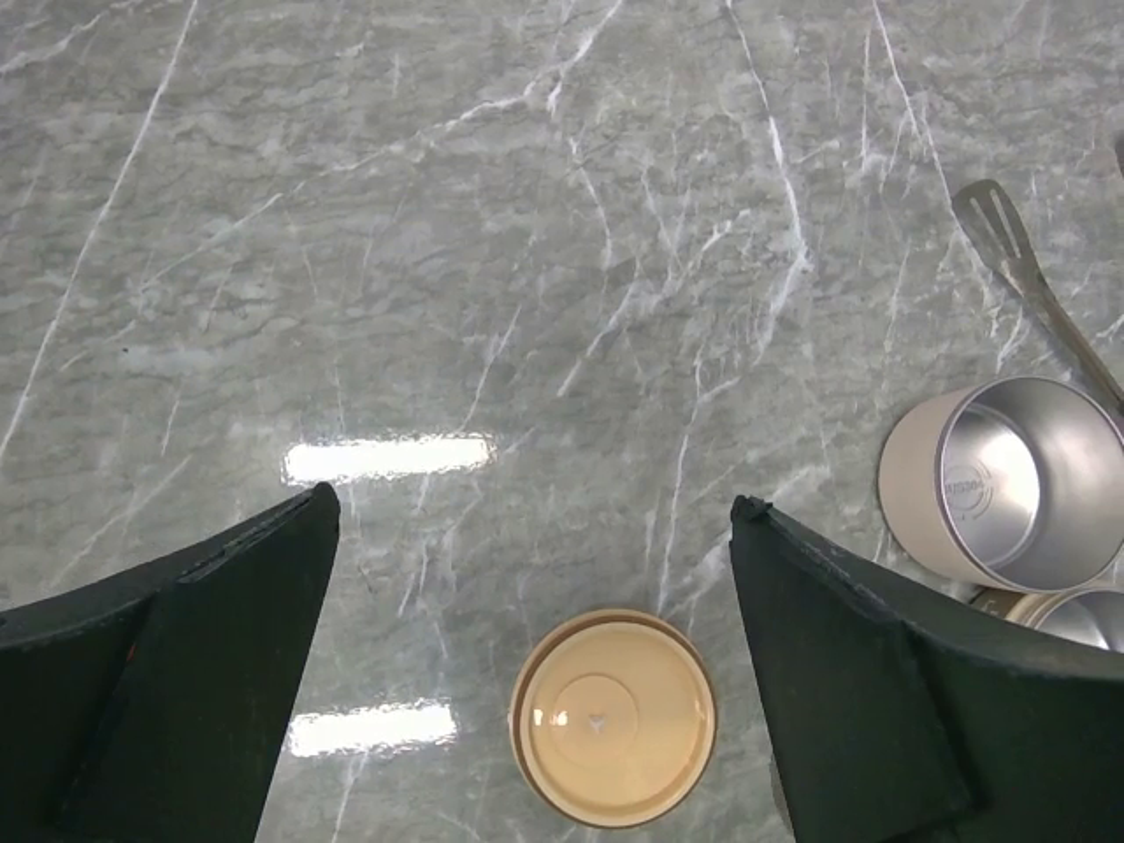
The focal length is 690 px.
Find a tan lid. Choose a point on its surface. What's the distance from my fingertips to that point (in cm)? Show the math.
Where the fingertips would meet: pixel (532, 507), depth ≈ 14.9 cm
Tan lid: pixel (615, 719), depth ≈ 36.8 cm
Forward = object depth - fingertip depth = 36.8 - 14.9 = 21.9 cm
Right of the fingertips ≈ 3.6 cm
Down from the fingertips ≈ 14.0 cm
Straight-line distance = sqrt(forward^2 + right^2 + down^2) = sqrt(21.9^2 + 3.6^2 + 14.0^2) = 26.2 cm
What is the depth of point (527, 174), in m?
0.412
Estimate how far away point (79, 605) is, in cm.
8.4
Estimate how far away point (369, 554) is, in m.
0.374
